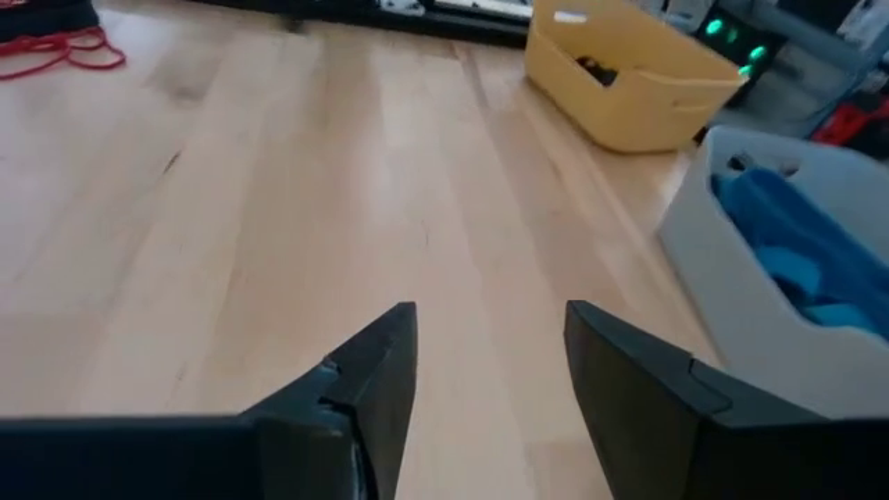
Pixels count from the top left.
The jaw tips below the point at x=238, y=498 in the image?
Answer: No.
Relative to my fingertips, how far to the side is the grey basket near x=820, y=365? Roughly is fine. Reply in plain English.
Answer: It comes to 6 in right.
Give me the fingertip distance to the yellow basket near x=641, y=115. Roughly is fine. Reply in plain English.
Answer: Approximately 14 in.
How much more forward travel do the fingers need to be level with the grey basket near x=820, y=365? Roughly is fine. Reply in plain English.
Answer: 3 in forward.
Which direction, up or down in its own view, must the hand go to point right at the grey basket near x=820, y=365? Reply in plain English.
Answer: Head down to aim at the grey basket near x=820, y=365.
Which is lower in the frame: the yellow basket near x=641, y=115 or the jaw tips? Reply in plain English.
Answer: The jaw tips are lower in the frame.
